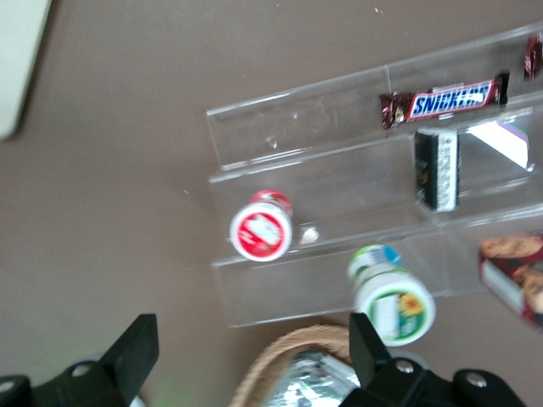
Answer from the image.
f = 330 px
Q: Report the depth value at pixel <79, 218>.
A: Approximately 19.9 inches.
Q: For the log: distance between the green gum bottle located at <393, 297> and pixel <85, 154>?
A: Approximately 18.1 inches.
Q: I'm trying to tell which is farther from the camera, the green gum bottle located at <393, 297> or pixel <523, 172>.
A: Pixel <523, 172>.
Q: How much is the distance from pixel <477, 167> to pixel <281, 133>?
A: Approximately 10.4 inches.
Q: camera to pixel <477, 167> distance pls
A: Approximately 16.8 inches.
